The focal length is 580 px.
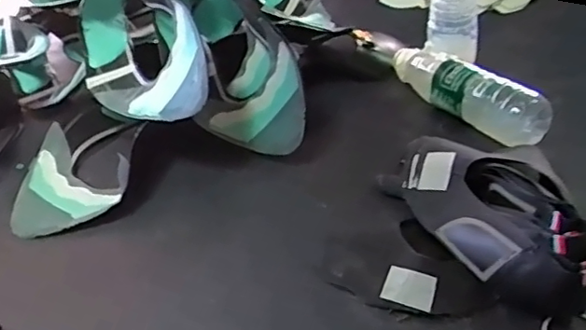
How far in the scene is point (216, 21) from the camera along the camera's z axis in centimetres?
80.9

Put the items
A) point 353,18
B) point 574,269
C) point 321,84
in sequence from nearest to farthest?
1. point 574,269
2. point 321,84
3. point 353,18

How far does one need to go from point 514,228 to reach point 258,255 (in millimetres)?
233

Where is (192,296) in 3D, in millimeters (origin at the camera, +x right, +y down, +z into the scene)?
(-89, 117, 513)

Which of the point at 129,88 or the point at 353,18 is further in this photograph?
the point at 353,18

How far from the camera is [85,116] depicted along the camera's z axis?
2.459 feet

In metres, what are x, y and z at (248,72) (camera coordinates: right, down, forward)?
(-0.055, -0.115, 0.718)

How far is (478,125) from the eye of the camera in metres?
0.683

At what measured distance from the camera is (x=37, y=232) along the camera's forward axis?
0.620 metres

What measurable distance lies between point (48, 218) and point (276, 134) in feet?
0.882

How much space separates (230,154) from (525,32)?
49.8 cm

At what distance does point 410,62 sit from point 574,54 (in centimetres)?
23.9

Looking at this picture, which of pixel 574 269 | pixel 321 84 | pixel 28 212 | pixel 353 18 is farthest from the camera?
pixel 353 18

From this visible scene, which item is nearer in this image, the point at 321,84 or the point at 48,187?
the point at 48,187

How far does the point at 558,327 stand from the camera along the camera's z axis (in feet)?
1.558

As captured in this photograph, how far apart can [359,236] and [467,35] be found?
356 mm

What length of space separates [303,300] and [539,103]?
34.6cm

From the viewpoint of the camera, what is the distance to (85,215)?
627 mm

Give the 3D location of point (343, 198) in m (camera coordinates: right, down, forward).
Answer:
(0.054, 0.035, 0.618)

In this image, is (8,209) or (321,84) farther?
(321,84)

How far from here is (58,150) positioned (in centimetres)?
70.8

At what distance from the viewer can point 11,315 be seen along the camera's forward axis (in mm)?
538

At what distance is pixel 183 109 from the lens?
2.110ft
